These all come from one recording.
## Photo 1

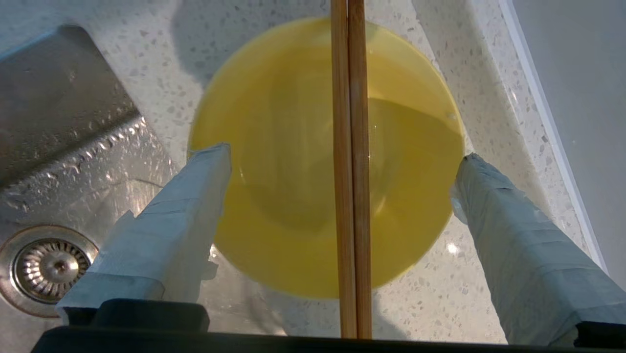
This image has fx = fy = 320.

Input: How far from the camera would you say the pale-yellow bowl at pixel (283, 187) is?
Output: About 16.8 centimeters
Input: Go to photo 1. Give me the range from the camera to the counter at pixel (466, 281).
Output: About 21.7 centimeters
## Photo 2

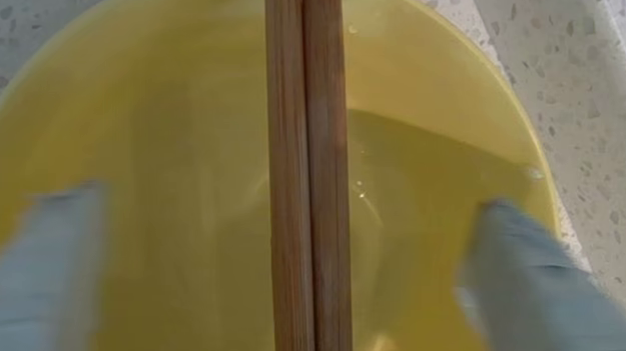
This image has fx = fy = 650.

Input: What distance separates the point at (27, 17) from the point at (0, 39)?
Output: About 0.9 centimeters
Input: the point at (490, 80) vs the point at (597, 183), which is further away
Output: The point at (597, 183)
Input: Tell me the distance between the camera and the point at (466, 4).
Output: About 19.3 centimeters
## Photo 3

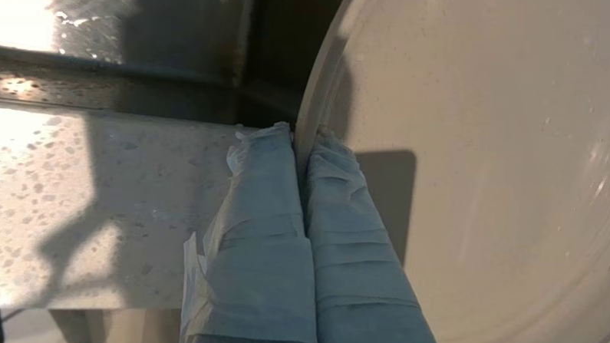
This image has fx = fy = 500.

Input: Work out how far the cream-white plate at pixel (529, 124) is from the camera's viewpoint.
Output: About 15.6 centimeters
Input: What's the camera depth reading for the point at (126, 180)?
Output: About 25.3 centimeters
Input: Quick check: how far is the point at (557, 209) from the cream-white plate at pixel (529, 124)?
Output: About 3.8 centimeters
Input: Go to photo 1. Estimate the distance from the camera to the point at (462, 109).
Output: About 19.1 centimeters
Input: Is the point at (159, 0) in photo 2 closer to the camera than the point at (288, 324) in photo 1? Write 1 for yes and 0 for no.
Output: 1
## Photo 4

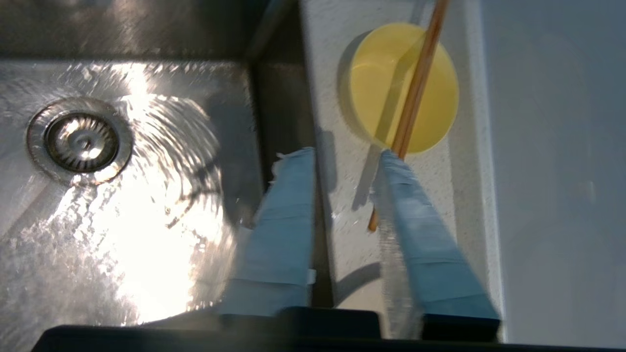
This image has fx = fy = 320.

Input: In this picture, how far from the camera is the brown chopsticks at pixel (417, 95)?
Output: About 29.3 centimeters
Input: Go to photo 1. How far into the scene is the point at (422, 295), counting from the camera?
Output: About 21.7 centimeters
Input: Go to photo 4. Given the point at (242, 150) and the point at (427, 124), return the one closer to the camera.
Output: The point at (427, 124)
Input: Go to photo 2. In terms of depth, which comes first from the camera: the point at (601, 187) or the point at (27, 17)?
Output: The point at (27, 17)
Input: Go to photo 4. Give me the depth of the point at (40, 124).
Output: About 41.2 centimeters
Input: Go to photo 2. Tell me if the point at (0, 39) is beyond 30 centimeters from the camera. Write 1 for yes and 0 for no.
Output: 0
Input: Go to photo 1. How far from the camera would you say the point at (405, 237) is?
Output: About 15.8 centimeters
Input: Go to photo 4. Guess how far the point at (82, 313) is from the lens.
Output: About 43.1 centimeters
